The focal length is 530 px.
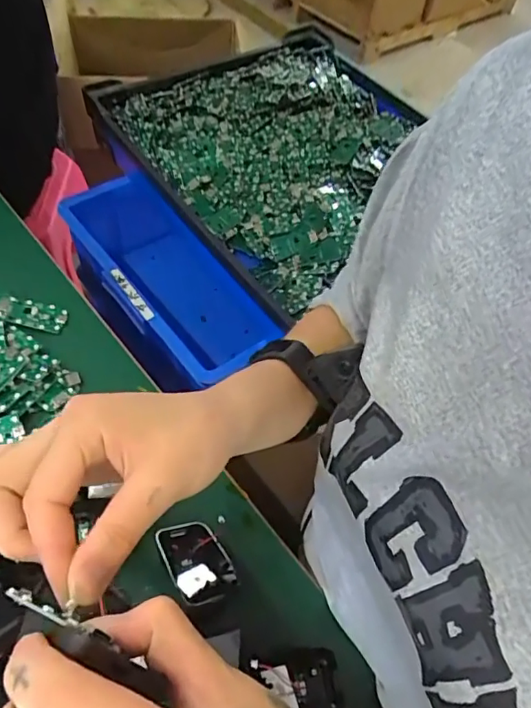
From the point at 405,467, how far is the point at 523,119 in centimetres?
16.3

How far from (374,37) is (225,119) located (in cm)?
188.3

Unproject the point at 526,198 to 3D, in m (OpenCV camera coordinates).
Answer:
(0.106, -0.063, 0.214)

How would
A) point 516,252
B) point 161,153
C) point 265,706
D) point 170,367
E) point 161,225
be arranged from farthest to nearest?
point 161,225 → point 161,153 → point 170,367 → point 516,252 → point 265,706

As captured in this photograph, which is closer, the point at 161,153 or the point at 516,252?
the point at 516,252

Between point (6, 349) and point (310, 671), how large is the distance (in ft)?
1.182

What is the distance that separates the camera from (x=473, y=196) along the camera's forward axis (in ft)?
0.792

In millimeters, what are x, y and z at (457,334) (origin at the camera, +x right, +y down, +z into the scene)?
(87, -9, 238)

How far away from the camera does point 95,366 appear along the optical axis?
492 mm

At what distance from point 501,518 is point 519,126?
0.166m

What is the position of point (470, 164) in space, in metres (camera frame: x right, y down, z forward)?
(0.096, -0.089, 0.246)

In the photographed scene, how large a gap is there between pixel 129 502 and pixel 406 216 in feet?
0.663

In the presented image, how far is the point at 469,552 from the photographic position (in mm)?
230

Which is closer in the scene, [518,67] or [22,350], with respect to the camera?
[518,67]

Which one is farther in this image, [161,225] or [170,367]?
[161,225]

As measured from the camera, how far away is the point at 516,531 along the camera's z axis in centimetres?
21.1

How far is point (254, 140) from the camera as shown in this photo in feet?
2.775

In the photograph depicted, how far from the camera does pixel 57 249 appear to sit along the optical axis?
3.271 ft

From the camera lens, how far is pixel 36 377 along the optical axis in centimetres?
45.4

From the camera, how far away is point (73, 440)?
0.734ft

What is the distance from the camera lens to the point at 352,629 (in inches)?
14.18

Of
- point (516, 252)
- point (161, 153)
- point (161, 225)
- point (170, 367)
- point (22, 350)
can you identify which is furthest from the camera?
point (161, 225)

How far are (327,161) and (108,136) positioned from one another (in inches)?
13.35
